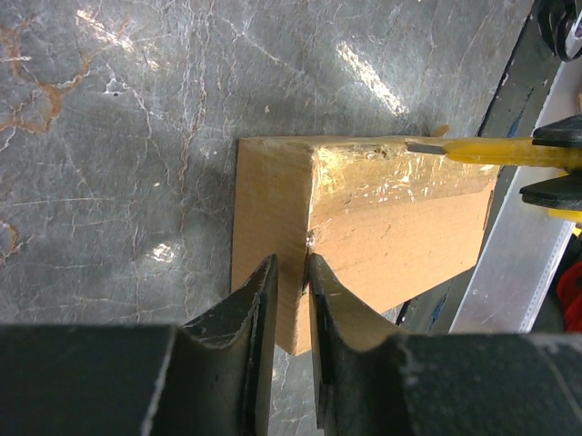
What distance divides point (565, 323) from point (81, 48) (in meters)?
1.15

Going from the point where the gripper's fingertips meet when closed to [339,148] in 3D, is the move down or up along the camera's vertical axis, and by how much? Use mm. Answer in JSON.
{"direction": "up", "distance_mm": 46}

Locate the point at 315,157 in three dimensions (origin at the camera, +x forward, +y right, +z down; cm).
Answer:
(13.1, 0.7, -2.3)

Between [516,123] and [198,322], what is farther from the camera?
[516,123]

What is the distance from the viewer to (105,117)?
0.13 m

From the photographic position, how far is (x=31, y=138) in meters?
0.12

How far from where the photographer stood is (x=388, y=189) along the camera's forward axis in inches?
6.64

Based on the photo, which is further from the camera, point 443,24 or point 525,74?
point 525,74

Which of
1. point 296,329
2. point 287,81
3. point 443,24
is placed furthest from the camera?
point 443,24

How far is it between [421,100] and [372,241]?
135 millimetres

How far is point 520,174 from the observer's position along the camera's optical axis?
42.3 centimetres

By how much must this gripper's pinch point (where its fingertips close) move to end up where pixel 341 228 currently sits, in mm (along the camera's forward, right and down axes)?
(6, 21, -15)

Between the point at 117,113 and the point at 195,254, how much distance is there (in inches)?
2.75

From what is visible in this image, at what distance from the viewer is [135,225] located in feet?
0.48

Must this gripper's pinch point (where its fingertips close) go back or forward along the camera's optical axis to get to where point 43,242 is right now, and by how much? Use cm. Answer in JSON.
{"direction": "back", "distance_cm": 2.4}

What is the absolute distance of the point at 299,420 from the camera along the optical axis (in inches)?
10.41

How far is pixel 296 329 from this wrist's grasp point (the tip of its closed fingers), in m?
0.03

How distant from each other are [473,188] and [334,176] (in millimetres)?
139

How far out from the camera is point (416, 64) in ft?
0.78

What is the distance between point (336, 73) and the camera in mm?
194

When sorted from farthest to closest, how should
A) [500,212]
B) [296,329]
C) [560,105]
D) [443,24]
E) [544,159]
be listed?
[560,105]
[500,212]
[443,24]
[296,329]
[544,159]

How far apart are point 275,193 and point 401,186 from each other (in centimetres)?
6.6

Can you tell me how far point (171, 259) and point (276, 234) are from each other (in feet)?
0.16

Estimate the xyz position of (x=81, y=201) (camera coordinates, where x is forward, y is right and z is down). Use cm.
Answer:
(13.0, -7.9, -0.7)

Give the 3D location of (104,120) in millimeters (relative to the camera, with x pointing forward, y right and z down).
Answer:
(127, -69, -36)

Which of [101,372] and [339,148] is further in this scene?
[339,148]

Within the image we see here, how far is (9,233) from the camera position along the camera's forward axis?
0.12 m
